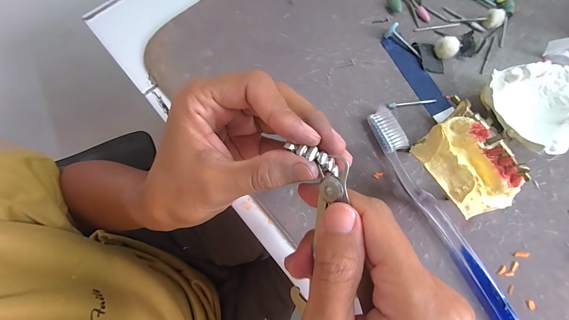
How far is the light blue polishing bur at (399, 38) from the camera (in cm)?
23.4
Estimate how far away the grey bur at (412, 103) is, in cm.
22.2
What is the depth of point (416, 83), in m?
0.226
